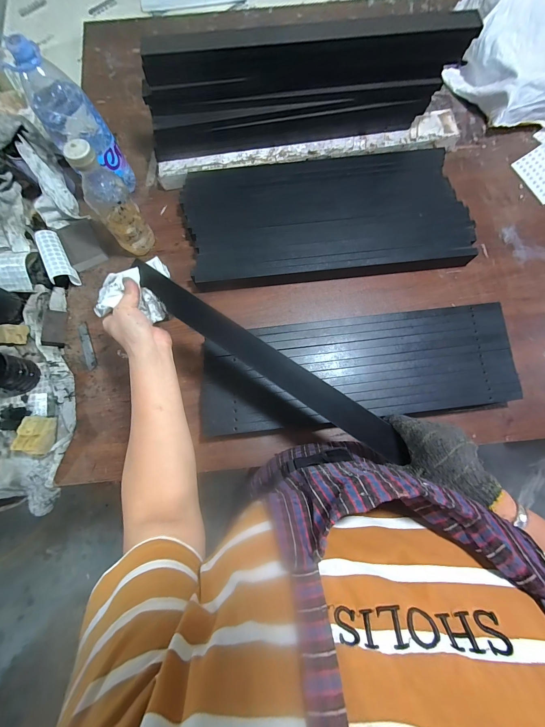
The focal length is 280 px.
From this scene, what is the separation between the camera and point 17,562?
4.031ft

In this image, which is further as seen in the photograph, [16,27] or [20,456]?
[16,27]

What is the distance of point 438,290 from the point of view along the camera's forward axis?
0.585 metres

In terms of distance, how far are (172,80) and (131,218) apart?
0.252 meters

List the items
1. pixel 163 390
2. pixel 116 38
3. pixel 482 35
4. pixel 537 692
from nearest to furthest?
pixel 537 692, pixel 163 390, pixel 482 35, pixel 116 38

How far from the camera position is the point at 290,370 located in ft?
1.277

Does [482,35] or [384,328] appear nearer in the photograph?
[384,328]

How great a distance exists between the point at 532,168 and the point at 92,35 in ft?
3.755

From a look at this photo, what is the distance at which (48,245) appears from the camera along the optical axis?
0.556 m

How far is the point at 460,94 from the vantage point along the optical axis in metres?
0.683

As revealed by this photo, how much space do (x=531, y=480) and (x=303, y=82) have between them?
6.177 feet

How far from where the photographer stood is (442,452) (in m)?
0.318

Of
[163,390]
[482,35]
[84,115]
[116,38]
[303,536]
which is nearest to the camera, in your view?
[303,536]

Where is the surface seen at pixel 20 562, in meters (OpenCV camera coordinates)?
(-1.115, 0.878, 1.227)

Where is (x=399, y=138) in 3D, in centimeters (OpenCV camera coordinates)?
(28.3, -50.1, 62.0)

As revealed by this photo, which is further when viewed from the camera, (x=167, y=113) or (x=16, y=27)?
(x=16, y=27)

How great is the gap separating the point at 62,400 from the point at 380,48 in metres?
0.869

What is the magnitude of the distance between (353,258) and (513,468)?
1539 mm

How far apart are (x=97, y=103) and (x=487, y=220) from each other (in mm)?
967

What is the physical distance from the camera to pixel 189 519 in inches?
12.21

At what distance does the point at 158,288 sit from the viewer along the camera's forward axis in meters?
0.400

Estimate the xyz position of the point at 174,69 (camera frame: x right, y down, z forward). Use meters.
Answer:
(-0.170, -0.511, 0.483)

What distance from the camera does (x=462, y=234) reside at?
1.857 feet
